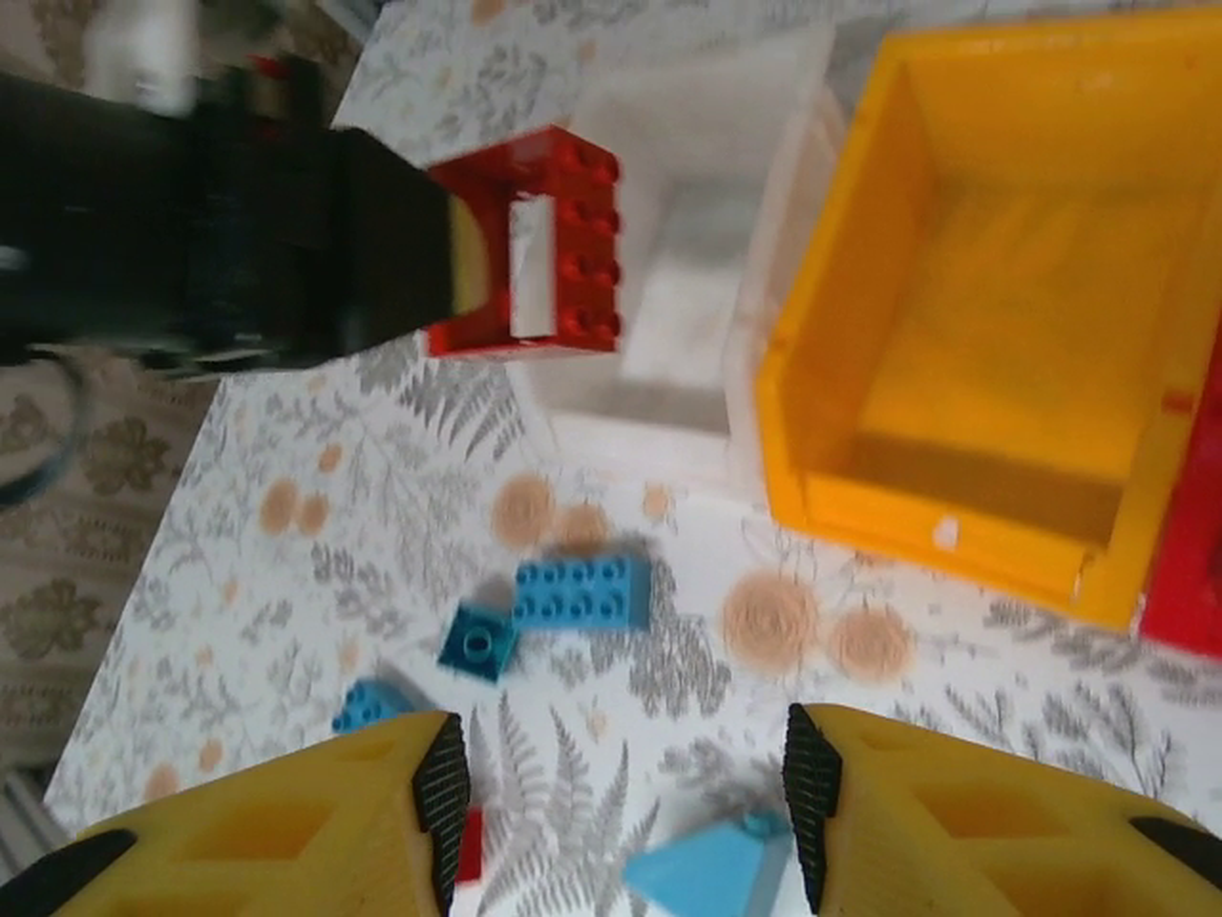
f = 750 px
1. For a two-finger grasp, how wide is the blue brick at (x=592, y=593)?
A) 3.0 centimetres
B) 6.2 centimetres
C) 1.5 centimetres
A)
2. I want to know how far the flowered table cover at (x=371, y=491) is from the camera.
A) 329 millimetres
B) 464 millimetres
B)
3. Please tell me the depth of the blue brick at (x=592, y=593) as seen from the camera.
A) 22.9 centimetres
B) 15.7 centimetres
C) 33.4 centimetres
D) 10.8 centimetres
C)
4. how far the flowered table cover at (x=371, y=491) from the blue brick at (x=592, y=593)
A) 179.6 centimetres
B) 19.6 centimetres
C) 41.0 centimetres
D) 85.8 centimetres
B)
